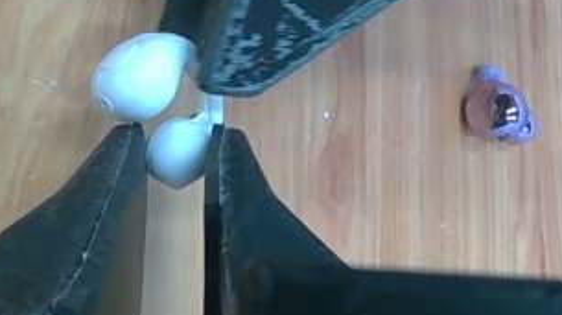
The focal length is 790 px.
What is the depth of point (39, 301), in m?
0.07
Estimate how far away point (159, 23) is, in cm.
17.6
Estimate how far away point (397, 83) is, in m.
0.23
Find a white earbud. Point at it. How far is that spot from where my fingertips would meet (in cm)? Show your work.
Where the fingertips would meet: at (164, 154), depth ≈ 14.9 cm
White earbud: at (137, 80), depth ≈ 14.8 cm
Forward = object depth - fingertip depth = 14.8 - 14.9 = -0.1 cm
Right of the fingertips ≈ -0.5 cm
Down from the fingertips ≈ -1.4 cm
Total distance = √(forward² + right² + down²) = √((-0.1)² + (-0.5)² + (-1.4)²) = 1.5 cm
